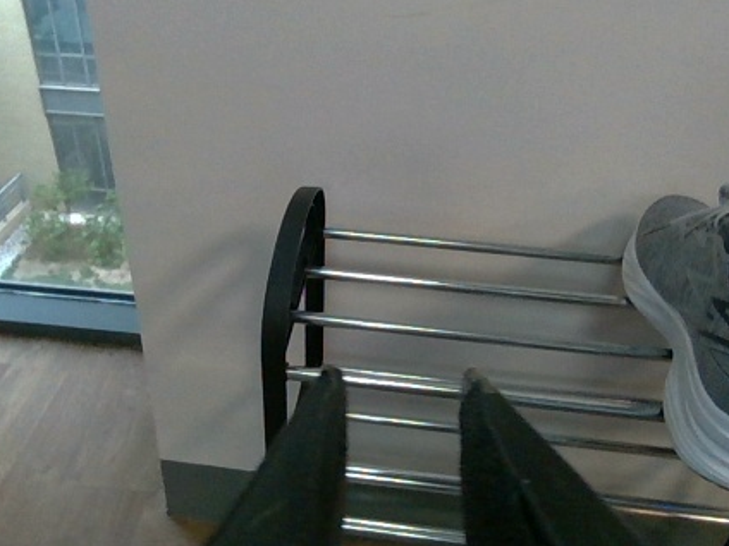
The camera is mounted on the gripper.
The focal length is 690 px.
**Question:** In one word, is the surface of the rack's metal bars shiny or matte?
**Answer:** Shiny

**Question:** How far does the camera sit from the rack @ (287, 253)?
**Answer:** 453 millimetres

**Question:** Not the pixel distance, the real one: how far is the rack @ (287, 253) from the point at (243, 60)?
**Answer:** 184 millimetres

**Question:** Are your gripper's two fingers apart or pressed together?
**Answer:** Apart

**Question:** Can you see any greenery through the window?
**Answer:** Yes, there are green plants outside the window.

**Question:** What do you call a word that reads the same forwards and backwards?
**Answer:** A palindrome

